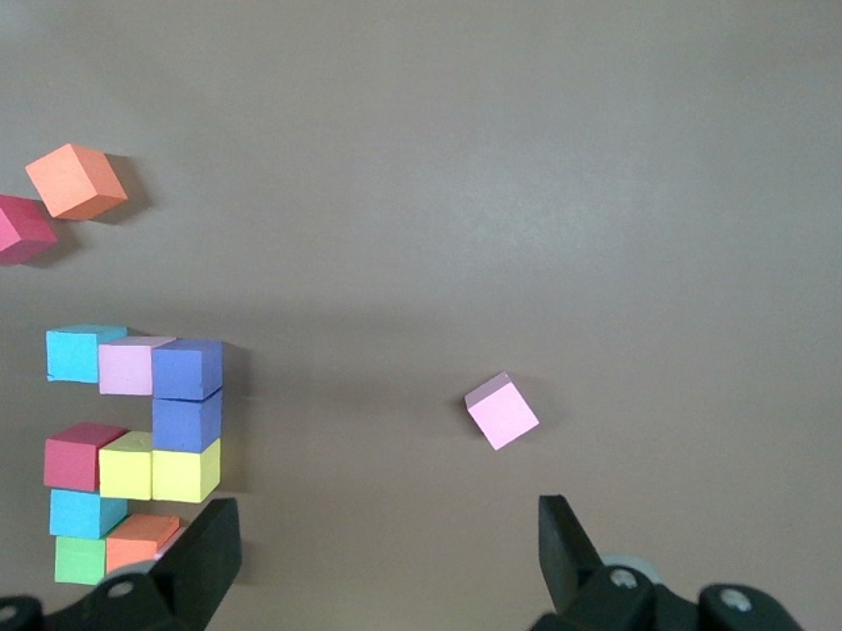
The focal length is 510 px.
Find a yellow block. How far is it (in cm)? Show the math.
Pixel: (186, 476)
Edges: (153, 471), (220, 471)
Apparent span = 220 - 153 = 67 px
True span ≈ 7.6 cm
Depth = focal length * true span / apparent span = 510 * 7.6 / 67 = 57.9 cm
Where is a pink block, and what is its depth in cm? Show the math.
Pixel: (497, 408)
Edges: (483, 385), (517, 437)
Apparent span = sqrt((517 - 483)^2 + (437 - 385)^2) = 62 px
True span ≈ 7.1 cm
Depth = focal length * true span / apparent span = 510 * 7.1 / 62 = 58.4 cm
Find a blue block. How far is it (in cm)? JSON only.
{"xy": [83, 515], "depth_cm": 60.8}
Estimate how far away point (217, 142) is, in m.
0.611
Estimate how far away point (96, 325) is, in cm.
64.2
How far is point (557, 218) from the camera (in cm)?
61.2
